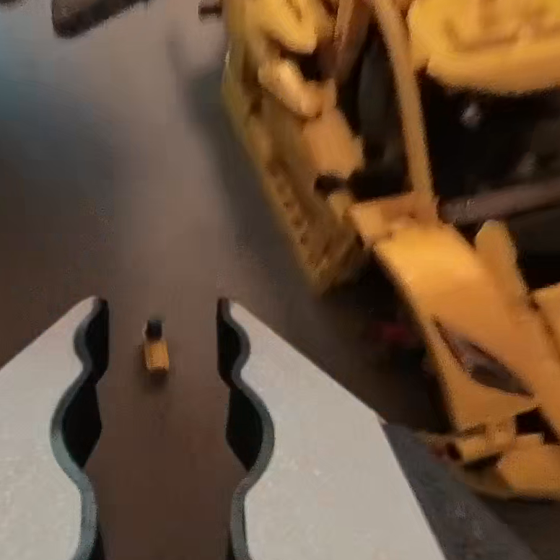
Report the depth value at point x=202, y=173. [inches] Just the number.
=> 9.2
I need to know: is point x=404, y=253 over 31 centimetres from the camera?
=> no
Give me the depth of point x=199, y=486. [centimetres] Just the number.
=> 16.9
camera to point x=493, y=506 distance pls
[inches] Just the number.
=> 7.4
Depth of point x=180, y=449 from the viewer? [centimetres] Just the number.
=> 17.3
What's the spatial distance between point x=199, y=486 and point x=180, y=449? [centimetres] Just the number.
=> 1.3
